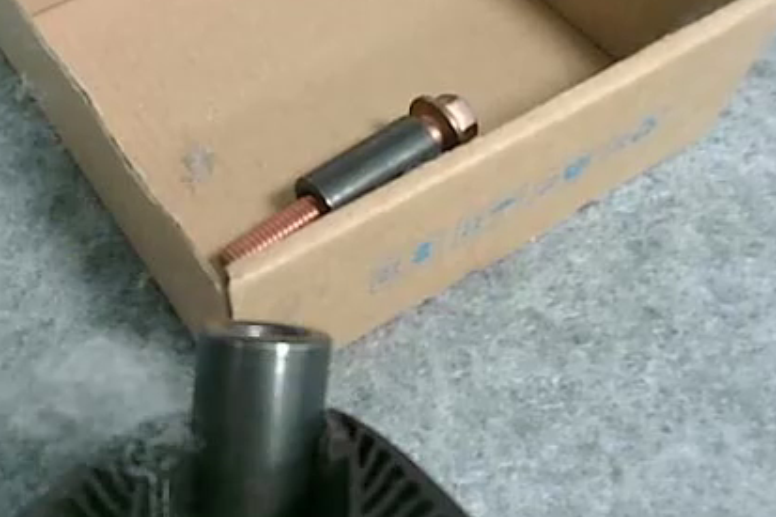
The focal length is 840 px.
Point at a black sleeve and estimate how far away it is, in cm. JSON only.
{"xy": [252, 452], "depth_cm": 11.9}
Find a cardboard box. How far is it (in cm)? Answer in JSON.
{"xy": [134, 181], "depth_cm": 17.2}
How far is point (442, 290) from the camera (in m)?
0.205
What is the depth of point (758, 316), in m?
0.204
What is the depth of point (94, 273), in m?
0.210
